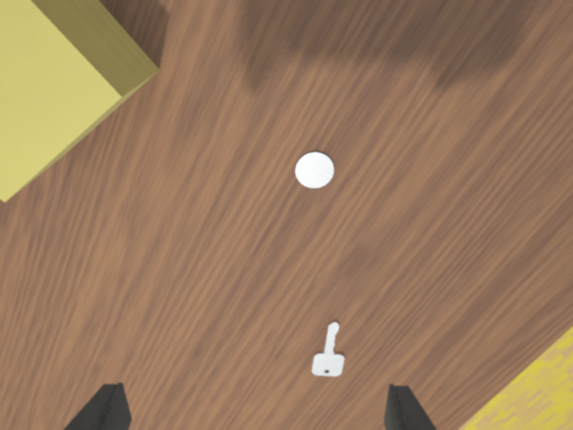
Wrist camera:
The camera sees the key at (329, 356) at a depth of 319 millimeters.
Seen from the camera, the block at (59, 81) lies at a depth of 169 millimeters.
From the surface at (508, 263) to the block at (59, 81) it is 273 millimeters.
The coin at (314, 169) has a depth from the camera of 249 millimeters.
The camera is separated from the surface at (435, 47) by 220 millimeters.
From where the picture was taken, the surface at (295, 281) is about 290 millimeters away.
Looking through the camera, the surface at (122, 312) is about 302 millimeters away.
